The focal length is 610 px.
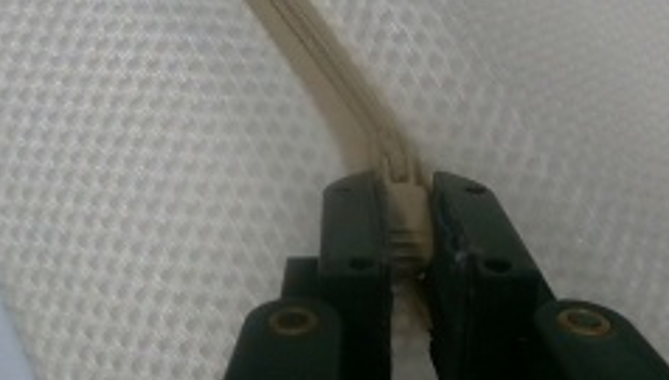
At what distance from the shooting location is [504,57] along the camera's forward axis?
144 millimetres

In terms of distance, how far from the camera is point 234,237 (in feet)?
0.338

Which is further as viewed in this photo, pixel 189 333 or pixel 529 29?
pixel 529 29

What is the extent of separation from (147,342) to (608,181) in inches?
4.08

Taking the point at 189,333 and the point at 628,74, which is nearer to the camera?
the point at 189,333

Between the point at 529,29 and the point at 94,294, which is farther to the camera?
the point at 529,29

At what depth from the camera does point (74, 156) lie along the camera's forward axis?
10.9cm

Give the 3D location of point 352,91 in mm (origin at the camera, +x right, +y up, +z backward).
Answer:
(3, 18, -111)

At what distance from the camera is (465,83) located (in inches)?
5.43

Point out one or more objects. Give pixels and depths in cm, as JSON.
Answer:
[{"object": "zipper slider", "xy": [403, 212], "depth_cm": 9.3}]

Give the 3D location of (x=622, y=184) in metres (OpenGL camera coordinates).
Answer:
(0.066, 0.001, -0.138)

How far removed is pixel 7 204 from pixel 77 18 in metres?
0.040

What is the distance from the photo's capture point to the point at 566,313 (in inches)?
2.69

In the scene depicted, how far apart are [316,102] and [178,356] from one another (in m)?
0.049

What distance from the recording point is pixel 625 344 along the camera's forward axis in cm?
6.3

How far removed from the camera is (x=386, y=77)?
130mm

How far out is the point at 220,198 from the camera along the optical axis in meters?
0.105

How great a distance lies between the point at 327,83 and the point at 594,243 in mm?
67
